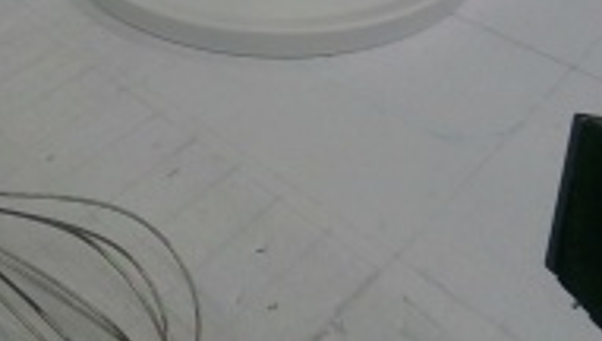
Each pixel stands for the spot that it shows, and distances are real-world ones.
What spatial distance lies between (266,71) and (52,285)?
12.0 centimetres

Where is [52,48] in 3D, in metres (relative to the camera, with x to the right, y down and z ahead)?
(-0.102, -0.050, 0.266)

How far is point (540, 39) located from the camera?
0.299 meters

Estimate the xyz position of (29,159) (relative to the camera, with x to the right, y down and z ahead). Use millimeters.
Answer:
(-93, -3, 224)

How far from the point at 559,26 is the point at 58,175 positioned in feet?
0.702

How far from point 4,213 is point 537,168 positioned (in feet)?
0.569

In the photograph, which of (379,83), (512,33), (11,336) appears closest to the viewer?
(11,336)

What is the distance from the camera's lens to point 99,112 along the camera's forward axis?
0.799 ft

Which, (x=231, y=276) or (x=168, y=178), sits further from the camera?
(x=168, y=178)

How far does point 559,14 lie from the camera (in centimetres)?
31.3

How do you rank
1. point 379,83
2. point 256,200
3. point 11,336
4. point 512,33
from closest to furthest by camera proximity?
point 11,336, point 256,200, point 379,83, point 512,33

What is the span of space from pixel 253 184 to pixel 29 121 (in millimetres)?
86

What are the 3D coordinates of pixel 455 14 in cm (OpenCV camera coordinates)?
(6.5, -6.8, 30.9)

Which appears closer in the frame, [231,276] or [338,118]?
[231,276]

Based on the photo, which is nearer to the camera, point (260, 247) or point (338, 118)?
point (260, 247)

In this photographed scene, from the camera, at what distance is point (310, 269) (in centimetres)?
20.6

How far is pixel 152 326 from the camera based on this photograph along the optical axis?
187 millimetres

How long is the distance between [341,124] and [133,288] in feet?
0.318

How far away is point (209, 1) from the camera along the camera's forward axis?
0.282 m

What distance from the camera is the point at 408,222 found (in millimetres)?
222

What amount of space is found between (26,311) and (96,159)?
0.061 metres

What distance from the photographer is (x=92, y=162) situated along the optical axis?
0.743ft

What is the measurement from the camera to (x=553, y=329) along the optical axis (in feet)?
0.660
